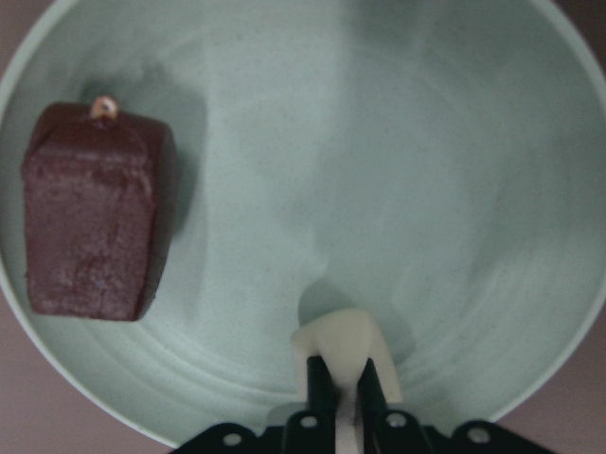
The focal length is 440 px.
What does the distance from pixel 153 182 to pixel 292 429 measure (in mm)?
72

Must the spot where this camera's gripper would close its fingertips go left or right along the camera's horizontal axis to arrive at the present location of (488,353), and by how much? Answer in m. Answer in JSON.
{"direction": "right", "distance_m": 0.059}

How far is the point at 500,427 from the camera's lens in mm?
108

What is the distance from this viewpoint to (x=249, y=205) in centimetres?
15.4

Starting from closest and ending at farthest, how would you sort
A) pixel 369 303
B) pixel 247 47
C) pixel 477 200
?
1. pixel 247 47
2. pixel 477 200
3. pixel 369 303

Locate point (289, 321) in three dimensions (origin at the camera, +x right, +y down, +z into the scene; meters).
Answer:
(-0.007, 0.039, 0.178)

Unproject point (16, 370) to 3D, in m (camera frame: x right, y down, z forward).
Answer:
(-0.132, 0.065, 0.197)

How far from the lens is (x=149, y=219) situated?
0.373 ft

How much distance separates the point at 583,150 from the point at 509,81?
0.097 ft

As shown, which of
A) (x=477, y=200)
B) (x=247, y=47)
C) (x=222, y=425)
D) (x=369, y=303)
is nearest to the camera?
(x=222, y=425)

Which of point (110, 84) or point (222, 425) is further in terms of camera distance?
point (110, 84)

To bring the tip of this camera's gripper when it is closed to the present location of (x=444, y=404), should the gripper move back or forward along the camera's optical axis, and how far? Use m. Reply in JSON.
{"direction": "forward", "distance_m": 0.019}

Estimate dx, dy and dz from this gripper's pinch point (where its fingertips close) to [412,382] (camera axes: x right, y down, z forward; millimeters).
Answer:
(33, 8, 25)

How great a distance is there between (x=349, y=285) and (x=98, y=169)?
9.9 cm

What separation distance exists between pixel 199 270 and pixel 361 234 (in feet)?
0.206

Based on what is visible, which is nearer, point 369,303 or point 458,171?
point 458,171

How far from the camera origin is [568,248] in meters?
0.145

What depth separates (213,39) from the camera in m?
0.126

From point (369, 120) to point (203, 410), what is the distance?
13.8cm

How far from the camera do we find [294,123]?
0.140 metres

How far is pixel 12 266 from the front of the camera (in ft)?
0.464

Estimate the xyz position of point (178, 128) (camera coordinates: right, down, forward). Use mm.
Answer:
(-41, -32, 141)

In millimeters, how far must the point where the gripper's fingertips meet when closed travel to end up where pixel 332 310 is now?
29

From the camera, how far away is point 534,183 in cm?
14.2

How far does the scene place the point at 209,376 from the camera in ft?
0.617

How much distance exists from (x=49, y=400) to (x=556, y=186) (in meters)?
0.232

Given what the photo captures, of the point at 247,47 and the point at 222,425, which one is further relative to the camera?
the point at 247,47
